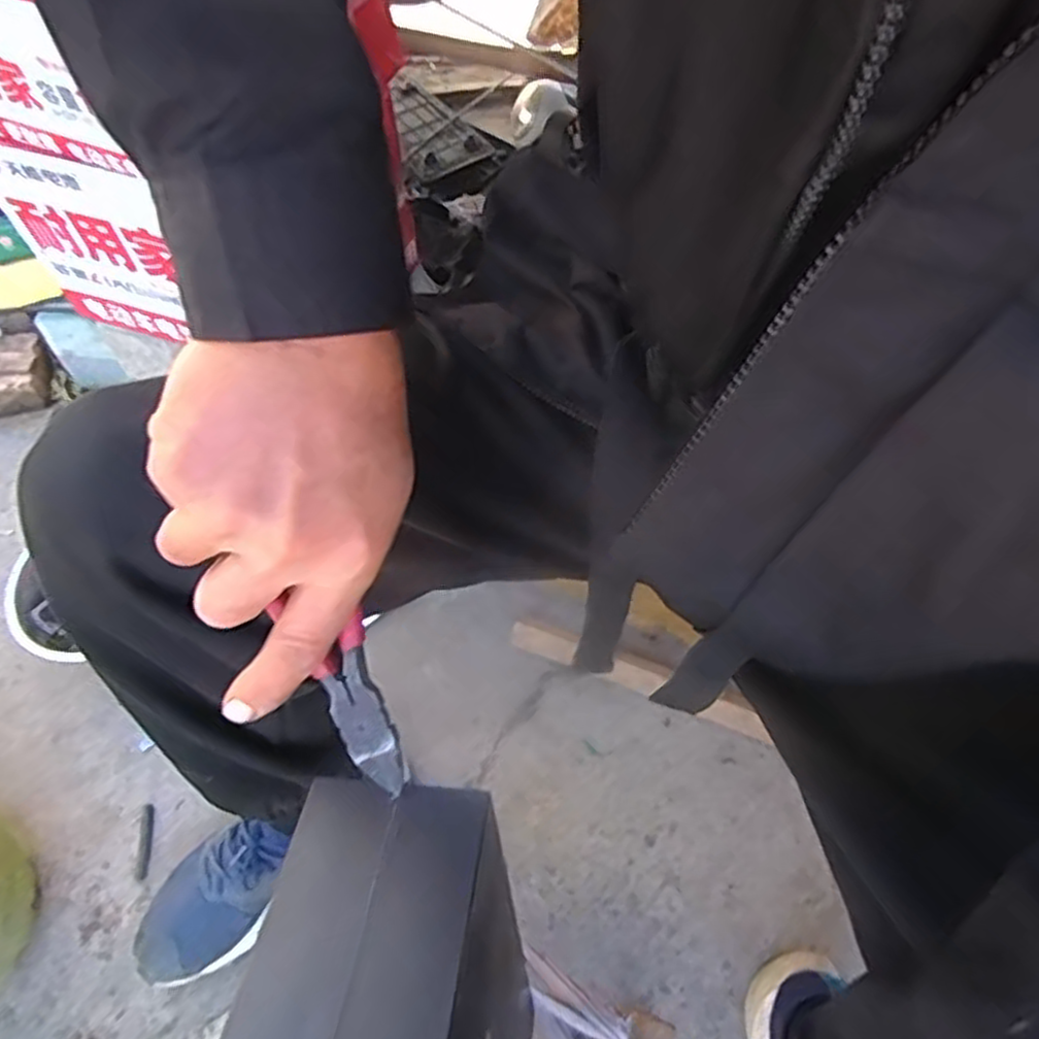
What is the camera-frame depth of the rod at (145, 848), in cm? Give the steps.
Opposite edges: (149, 803), (140, 883)
Physical size parallel to the image plane ≈ 8.0 cm
Size in pixels = √((149 − 140)² + (883 − 803)²) = 81 px
Focal length ≈ 750 px
Depth = focal length × physical size / size in pixels = 750 × 8.0 / 81 = 74.1 cm
